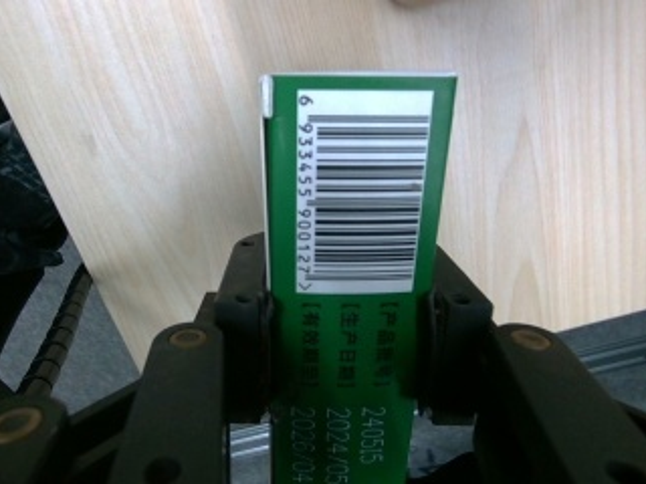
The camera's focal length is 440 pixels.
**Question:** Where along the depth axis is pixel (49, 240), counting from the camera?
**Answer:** About 38.1cm

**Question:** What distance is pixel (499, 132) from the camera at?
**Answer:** About 24.4cm

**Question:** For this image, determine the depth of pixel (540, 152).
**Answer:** About 25.0cm

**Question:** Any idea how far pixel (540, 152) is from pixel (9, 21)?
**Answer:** About 28.0cm

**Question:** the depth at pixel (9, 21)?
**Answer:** About 19.8cm

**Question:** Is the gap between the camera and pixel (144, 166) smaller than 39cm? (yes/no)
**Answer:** Yes

